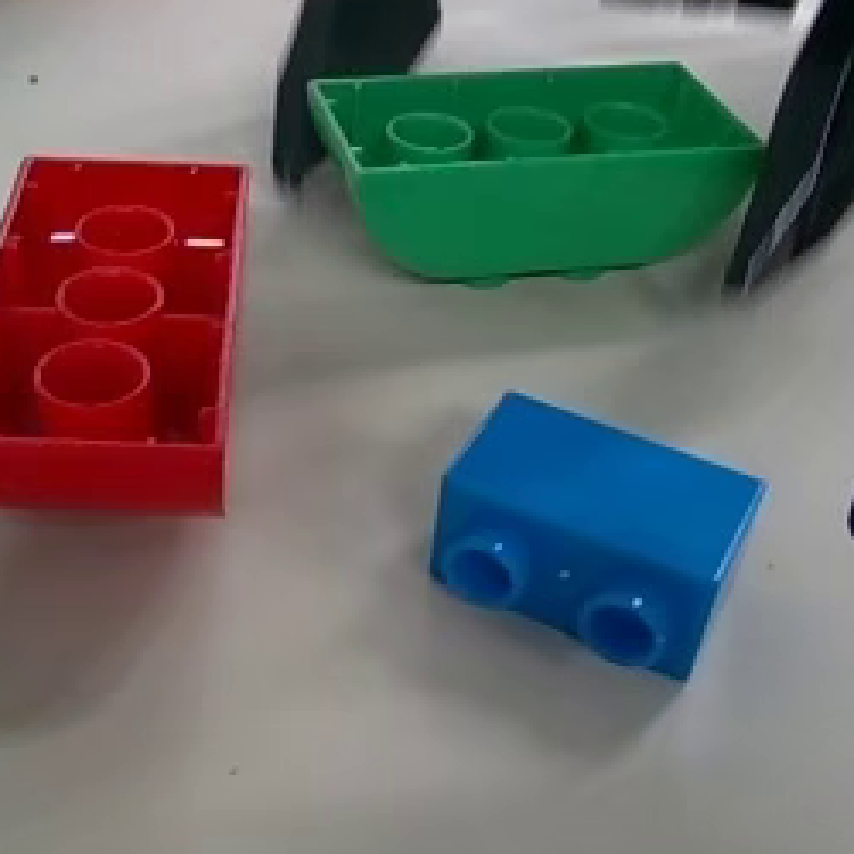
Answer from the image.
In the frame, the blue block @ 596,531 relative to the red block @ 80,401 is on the right.
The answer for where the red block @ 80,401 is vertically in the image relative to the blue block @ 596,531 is up.
